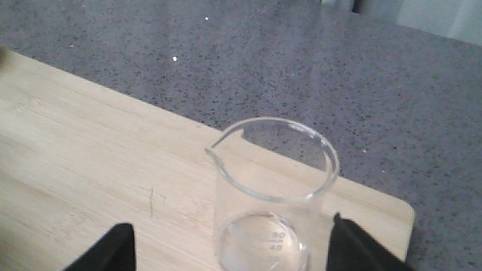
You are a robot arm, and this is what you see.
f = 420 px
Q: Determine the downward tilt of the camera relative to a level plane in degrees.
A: 37°
